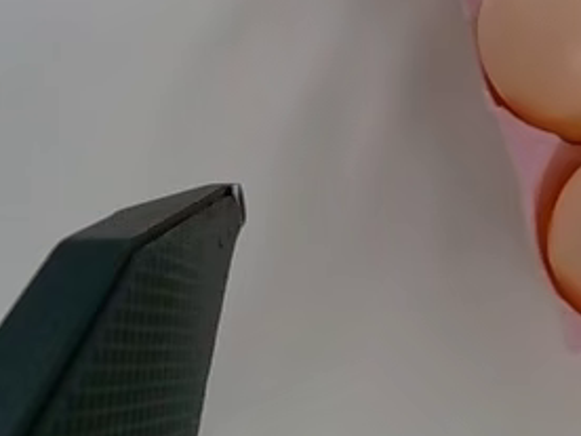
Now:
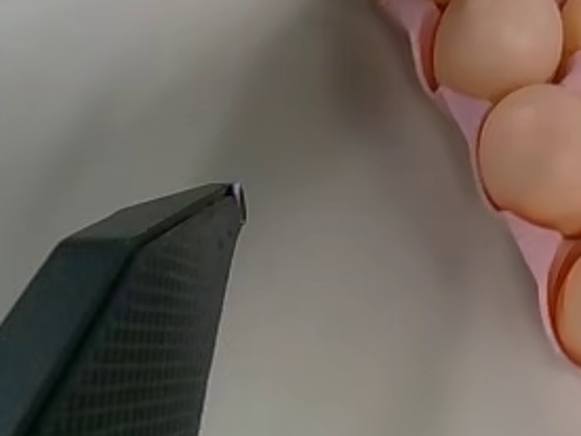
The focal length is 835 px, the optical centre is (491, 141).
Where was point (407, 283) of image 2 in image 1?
[397, 177]
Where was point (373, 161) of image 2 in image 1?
[382, 37]
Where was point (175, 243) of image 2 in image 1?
on the gripper
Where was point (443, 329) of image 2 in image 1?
[429, 233]
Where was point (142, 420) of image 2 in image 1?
on the gripper
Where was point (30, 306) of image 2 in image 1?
on the gripper
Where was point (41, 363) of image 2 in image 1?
on the gripper
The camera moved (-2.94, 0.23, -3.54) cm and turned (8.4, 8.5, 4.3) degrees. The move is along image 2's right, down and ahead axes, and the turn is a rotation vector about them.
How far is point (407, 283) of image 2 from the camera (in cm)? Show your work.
In image 1: (397, 177)
Lens distortion: small
Corrected for the turn = (397, 177) rotated by (-8.4, -8.5, -4.3) degrees = (273, 316)
Shift in x = 273 − 407 = -134 px
Pixels from centre = 273 − 491 = -218 px
Depth = (focal length × move right − pixels from centre × move ahead) / shift = (835 × (-2.94) − (-218) × (-3.54)) / (-134) = (-2454.9 − 771.72) / (-134) = -3226.62 / (-134) = 24.1 cm
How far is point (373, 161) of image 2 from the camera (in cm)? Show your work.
In image 1: (382, 37)
Lens distortion: small
Corrected for the turn = (382, 37) rotated by (-8.4, -8.5, -4.3) degrees = (251, 172)
Shift in x = 251 − 373 = -122 px
Pixels from centre = 251 − 491 = -240 px
Depth = (focal length × move right − pixels from centre × move ahead) / shift = (835 × (-2.94) − (-240) × (-3.54)) / (-122) = (-2454.9 − 849.6) / (-122) = -3304.5 / (-122) = 27.1 cm
